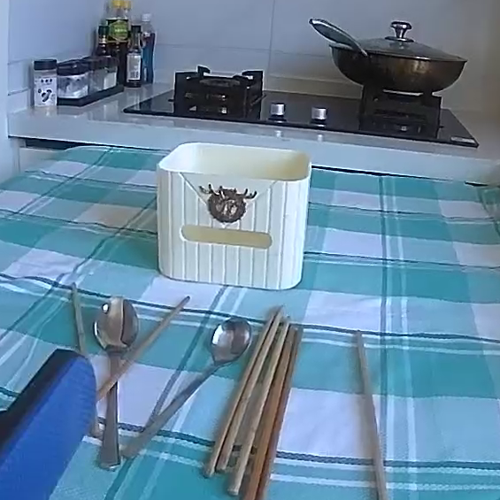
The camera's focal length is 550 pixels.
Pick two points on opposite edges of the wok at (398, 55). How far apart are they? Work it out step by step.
True size ~ 29.7 cm
Edges: (331, 48), (463, 63)
Apparent size = sqrt((463 - 331)**2 + (63 - 48)**2) = 133 px
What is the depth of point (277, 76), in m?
1.55
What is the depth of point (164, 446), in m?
0.34
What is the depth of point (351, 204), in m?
0.86
